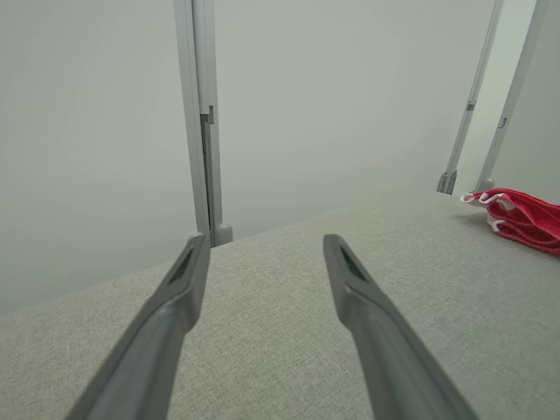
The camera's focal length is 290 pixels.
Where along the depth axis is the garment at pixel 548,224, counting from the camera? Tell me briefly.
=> Relative to the camera, the garment at pixel 548,224 sits at a depth of 13.3 inches.
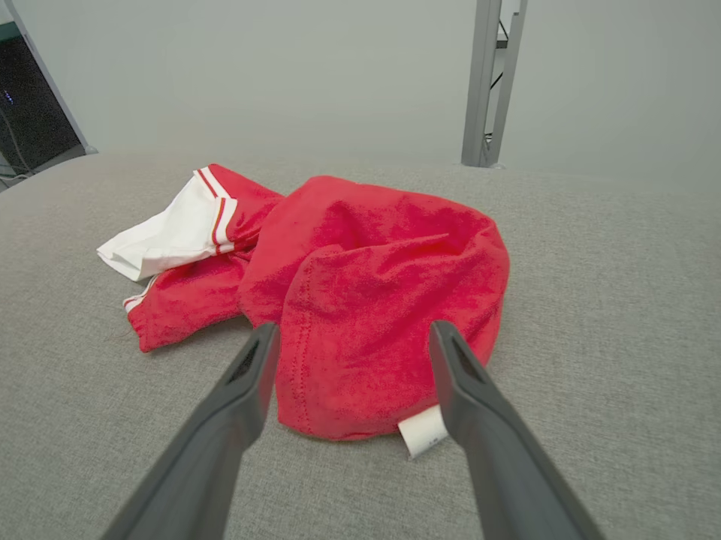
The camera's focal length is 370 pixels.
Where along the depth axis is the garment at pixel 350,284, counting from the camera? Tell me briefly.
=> Relative to the camera, the garment at pixel 350,284 sits at a depth of 7.7 inches.
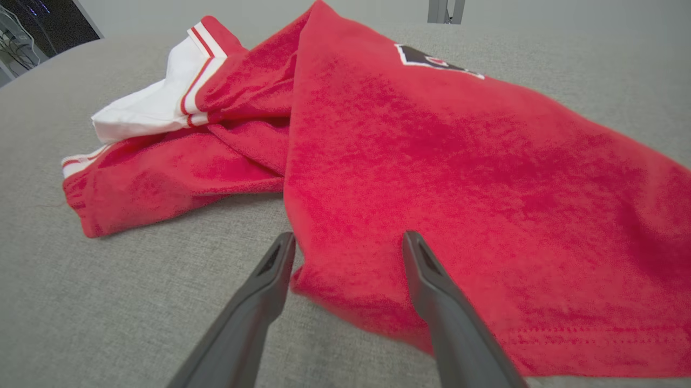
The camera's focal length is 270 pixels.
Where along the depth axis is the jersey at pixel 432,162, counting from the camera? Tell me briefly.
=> Relative to the camera, the jersey at pixel 432,162 sits at a depth of 4.7 inches.
